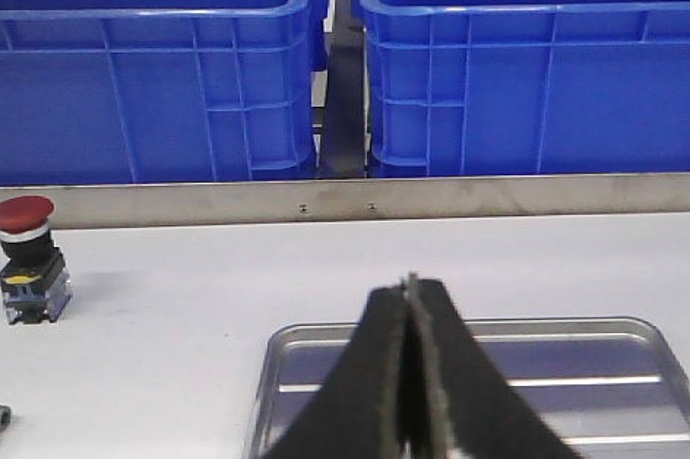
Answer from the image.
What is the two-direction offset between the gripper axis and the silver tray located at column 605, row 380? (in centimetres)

Go 11.6 centimetres to the right and 19.7 centimetres down.

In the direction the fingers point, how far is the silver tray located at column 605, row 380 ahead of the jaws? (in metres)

That'd be 0.232 metres.

